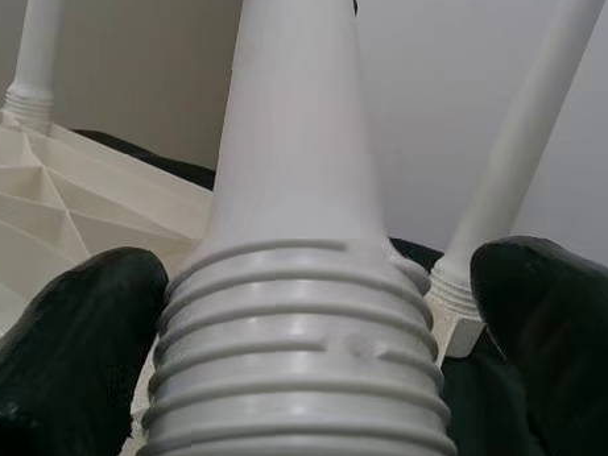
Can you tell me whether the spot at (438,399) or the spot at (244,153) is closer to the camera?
the spot at (438,399)
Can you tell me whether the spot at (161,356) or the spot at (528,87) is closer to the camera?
the spot at (161,356)
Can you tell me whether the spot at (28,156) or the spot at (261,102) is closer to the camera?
the spot at (261,102)
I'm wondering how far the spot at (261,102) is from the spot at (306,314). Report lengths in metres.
0.055 meters
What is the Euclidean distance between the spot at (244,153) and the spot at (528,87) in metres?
0.322 meters
